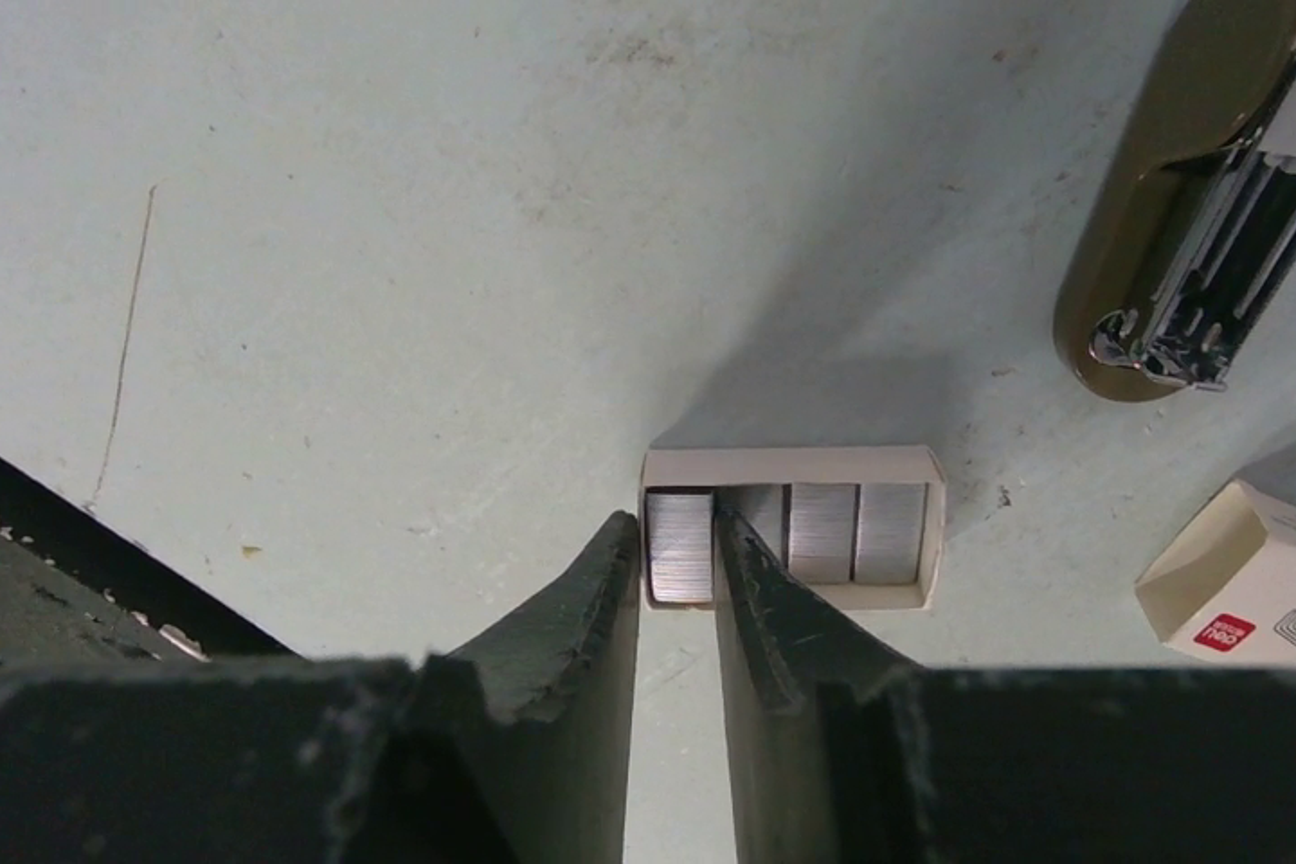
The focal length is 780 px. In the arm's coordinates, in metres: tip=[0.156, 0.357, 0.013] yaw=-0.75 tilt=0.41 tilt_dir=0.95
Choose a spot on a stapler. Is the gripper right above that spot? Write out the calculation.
Stapler: pixel (1284, 116)
Spot straight below the gripper: (674, 526)
Gap right in the image ~ 0.082 m
Gap up in the image ~ 0.074 m
Image right, in the arm's axes = (cos(yaw), sin(yaw)) = (cos(-0.75), sin(-0.75)) = (0.732, -0.682)
Image up, in the arm's axes = (-sin(yaw), cos(yaw)) = (0.682, 0.732)
Move = gap right * image right + gap up * image up = 0.082 * (0.732, -0.682) + 0.074 * (0.682, 0.732) = (0.110, -0.002) m
New position = tip + move = (0.156, 0.357) + (0.110, -0.002) = (0.266, 0.355) m
Distance to move = sqrt(0.110**2 + (-0.002)**2) = 0.110 m
Lined up (within 0.02 m)? 0.110 >= 0.02, so no
